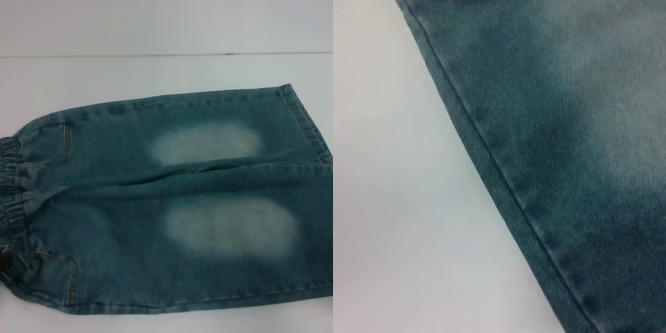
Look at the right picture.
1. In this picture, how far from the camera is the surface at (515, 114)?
23.7 centimetres.
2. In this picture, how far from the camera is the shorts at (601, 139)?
22.4 centimetres.
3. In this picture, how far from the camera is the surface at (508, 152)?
23.0 centimetres.
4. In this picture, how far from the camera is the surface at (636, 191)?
21.1 centimetres.
